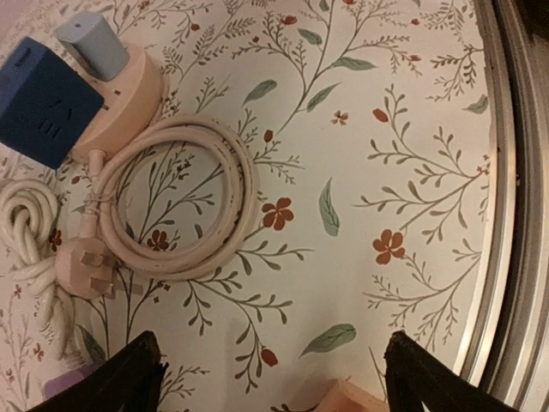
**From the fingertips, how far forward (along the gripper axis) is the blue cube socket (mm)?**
Roughly 77 mm

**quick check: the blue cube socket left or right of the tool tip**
Left

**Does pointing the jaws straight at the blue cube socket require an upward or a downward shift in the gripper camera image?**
Up

